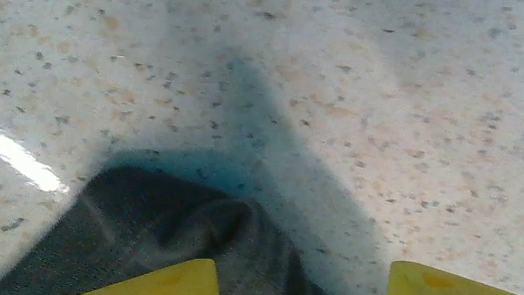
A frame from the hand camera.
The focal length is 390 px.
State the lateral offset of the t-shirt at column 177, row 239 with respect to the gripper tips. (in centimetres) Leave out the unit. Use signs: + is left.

+3.5

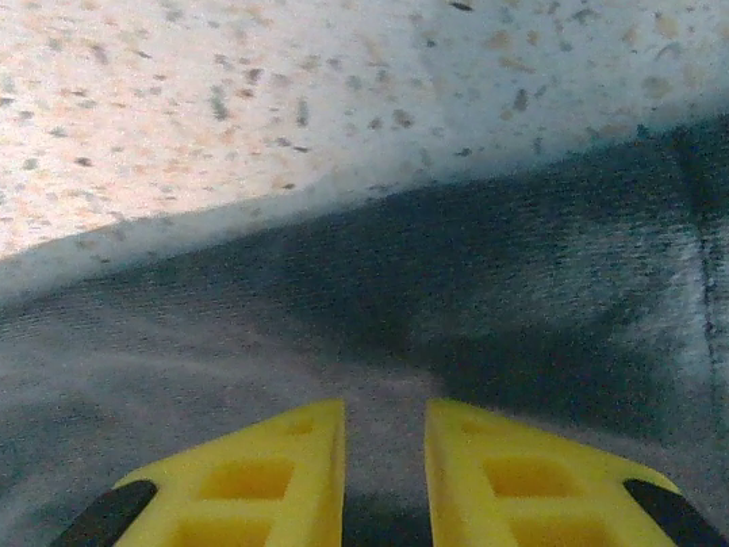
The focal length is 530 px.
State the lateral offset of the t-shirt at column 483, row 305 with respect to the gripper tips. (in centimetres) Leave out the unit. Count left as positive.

-1.7

